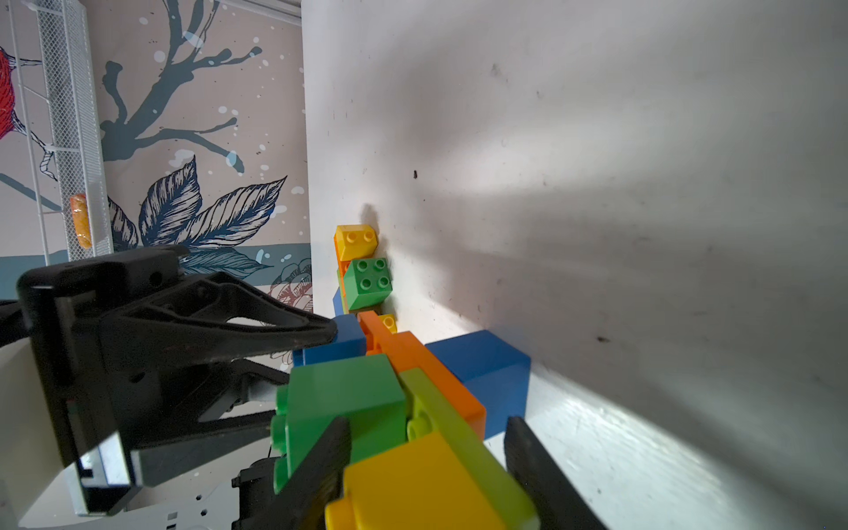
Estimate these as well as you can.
How far sideways must you move the gripper to be aligned with the green brick at <366, 277>? No need to be exact.

Just about 0.05 m to the left.

What is the Euclidean distance from the gripper fingertips to the blue brick at <490, 367>? No need to be exact.

0.04 m.

How far is the green brick at <366, 277> from me, looking through this camera? No need to be exact.

About 0.26 m from the camera.

